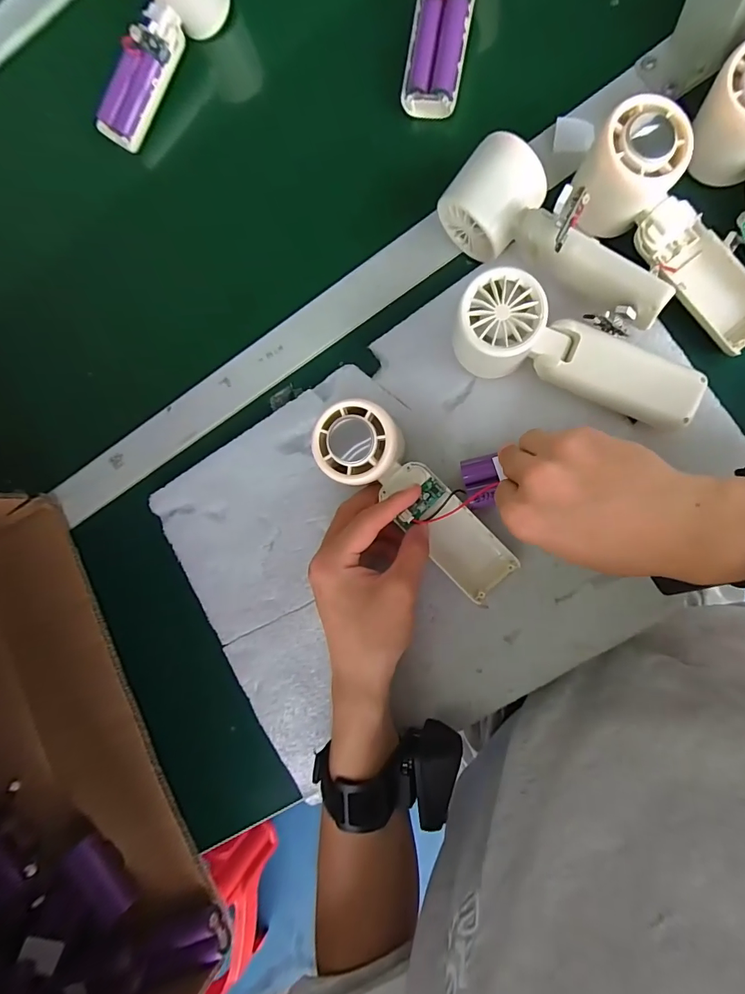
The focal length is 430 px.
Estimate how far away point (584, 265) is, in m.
0.261
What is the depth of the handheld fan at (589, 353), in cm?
28.7
